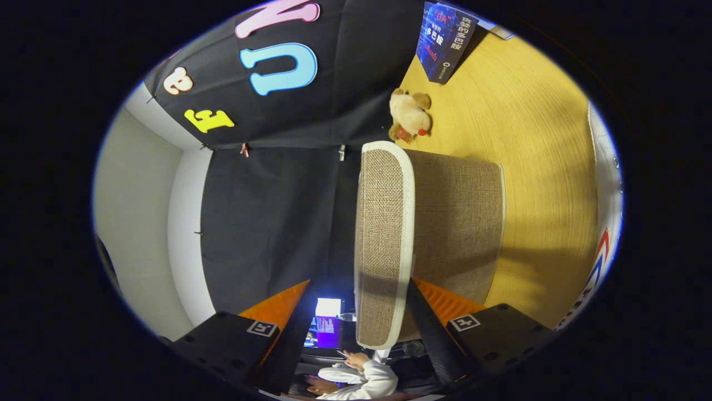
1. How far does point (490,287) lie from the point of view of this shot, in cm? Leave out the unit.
19.0
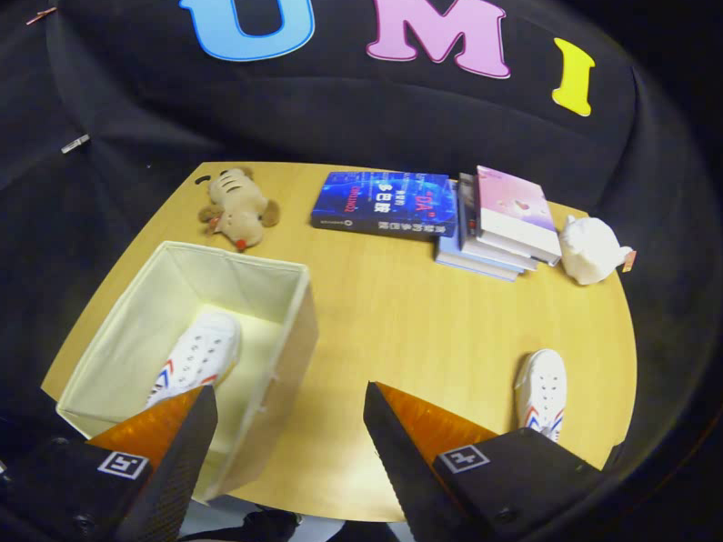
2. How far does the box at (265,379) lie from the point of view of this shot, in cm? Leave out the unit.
21.4
